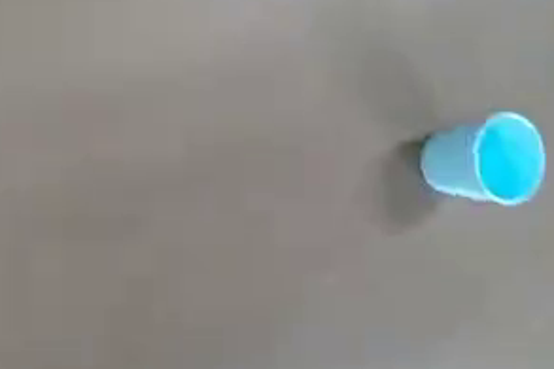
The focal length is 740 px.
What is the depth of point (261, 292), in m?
0.630
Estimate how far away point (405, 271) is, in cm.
69.1
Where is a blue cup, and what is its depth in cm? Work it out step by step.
Location: (488, 159)
Opposite edges: (429, 183), (543, 148)
Span in the image = √((543 - 429)² + (183 - 148)²) = 119 px
True span ≈ 9.9 cm
Distance = focal length · true span / span in the image = 740 · 9.9 / 119 = 61.6 cm
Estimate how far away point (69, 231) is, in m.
0.561
